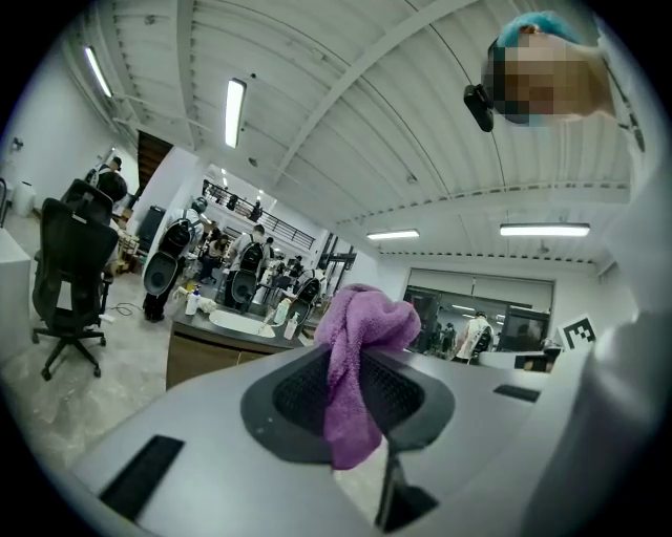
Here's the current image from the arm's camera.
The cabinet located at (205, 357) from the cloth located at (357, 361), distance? 3.3 feet.
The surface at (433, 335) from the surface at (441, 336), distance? 0.7 feet.
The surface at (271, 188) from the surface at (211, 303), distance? 9.9 feet.
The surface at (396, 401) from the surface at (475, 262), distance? 13.8 feet.
